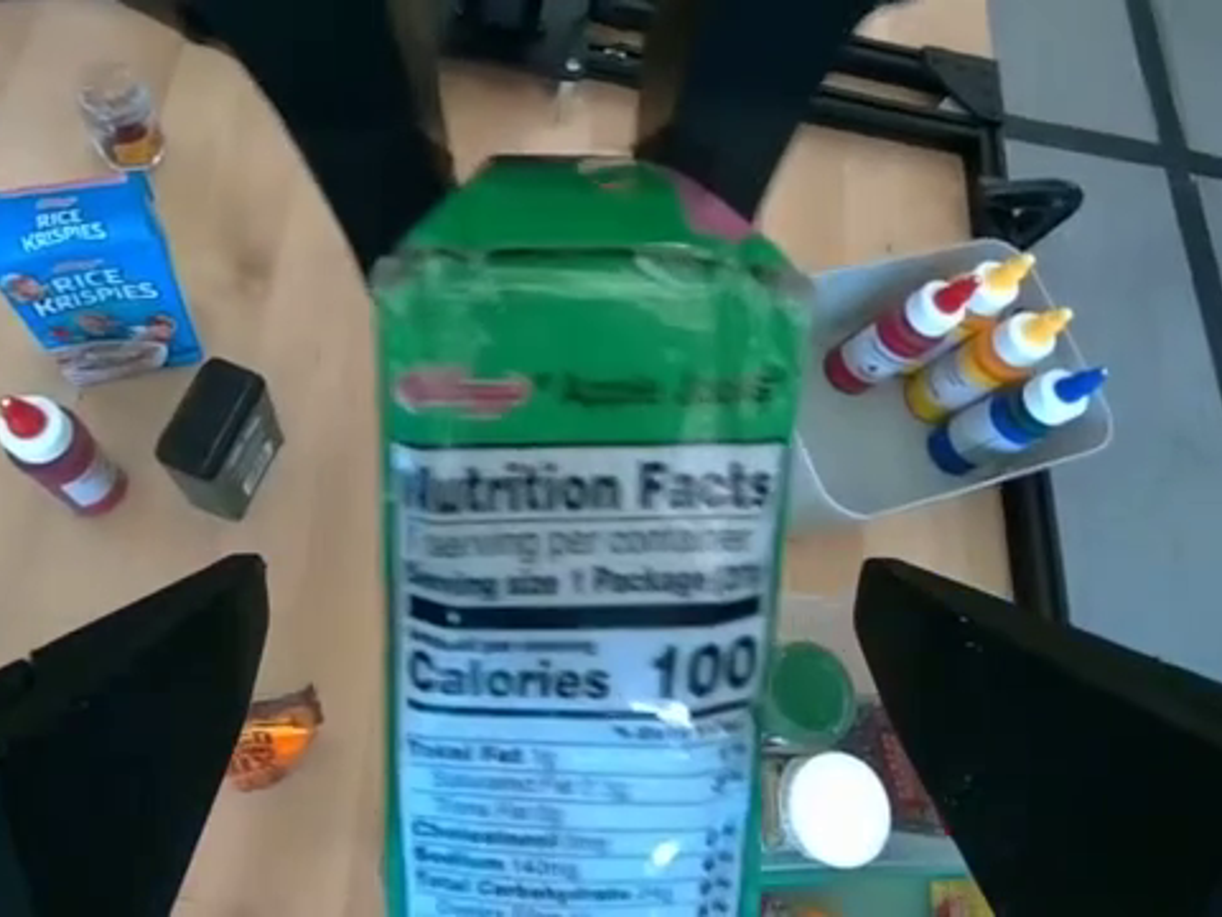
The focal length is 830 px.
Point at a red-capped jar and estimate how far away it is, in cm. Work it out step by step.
Pixel: (47, 441)
Endpoints: (32, 477), (85, 425)
Span in the image = sqrt((85 - 32)**2 + (477 - 425)**2) = 74 px
True span ~ 3.2 cm
Depth = focal length * true span / span in the image = 830 * 3.2 / 74 = 35.9 cm
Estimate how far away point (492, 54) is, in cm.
57.4
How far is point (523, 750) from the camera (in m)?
0.079
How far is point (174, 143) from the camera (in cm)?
52.6
